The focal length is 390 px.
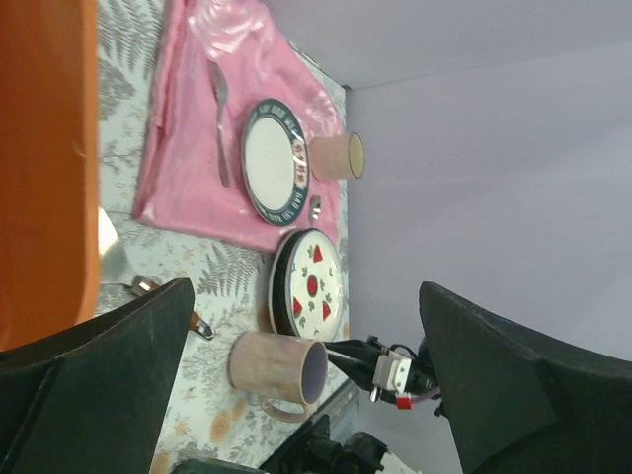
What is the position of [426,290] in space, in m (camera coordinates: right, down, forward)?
(0.043, 0.019, 0.143)

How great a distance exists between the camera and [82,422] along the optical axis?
0.078 m

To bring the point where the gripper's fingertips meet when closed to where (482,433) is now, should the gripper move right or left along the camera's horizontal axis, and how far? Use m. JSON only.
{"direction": "right", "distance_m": 0.045}

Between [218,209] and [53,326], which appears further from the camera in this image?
[218,209]

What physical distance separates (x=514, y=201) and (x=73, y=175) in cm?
84.7

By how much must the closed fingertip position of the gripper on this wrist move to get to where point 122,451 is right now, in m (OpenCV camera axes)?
(-0.045, 0.034, -0.054)

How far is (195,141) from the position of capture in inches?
18.40

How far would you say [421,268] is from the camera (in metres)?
0.911

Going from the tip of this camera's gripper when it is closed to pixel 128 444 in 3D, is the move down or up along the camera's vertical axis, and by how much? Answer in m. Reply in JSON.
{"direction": "down", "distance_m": 0.034}

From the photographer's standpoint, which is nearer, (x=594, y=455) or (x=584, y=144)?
(x=594, y=455)

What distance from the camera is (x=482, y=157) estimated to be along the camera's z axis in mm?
848

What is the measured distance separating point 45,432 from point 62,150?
0.158 metres

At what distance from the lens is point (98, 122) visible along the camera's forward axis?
0.606 feet

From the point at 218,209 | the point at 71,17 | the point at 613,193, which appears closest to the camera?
the point at 71,17

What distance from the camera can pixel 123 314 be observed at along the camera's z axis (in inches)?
4.07

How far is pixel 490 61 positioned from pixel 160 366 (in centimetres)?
93.0

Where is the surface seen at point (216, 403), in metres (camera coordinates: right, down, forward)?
(-0.123, 0.219, 0.519)

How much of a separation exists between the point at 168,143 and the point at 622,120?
2.711ft

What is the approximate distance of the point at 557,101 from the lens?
78.2cm

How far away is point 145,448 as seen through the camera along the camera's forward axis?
0.109 m

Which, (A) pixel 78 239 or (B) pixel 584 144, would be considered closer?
(A) pixel 78 239

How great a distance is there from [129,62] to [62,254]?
0.290 metres

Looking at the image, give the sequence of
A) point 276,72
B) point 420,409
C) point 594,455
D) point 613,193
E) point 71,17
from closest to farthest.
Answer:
point 594,455
point 71,17
point 276,72
point 613,193
point 420,409

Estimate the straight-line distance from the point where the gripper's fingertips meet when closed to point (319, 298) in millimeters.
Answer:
573

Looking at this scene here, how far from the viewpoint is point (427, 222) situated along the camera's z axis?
2.964ft

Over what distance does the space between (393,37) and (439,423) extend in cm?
85.0

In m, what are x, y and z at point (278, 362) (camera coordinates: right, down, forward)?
(-0.038, 0.160, 0.507)
